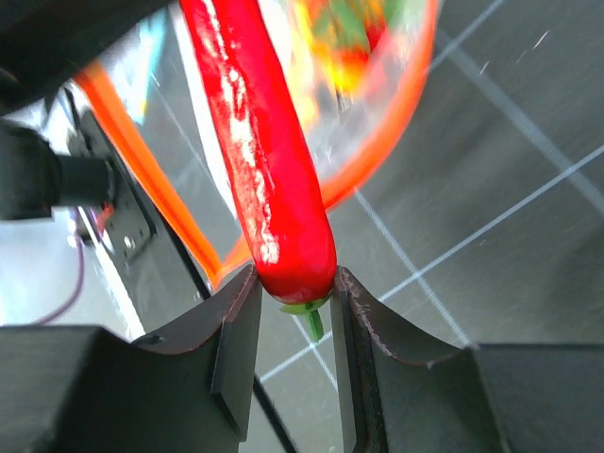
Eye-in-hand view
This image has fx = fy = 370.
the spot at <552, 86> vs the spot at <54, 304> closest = The spot at <552, 86>.
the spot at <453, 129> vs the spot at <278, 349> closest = The spot at <453, 129>.
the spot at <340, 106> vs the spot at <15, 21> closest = The spot at <15, 21>.
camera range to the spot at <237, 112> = 12.4 centimetres.
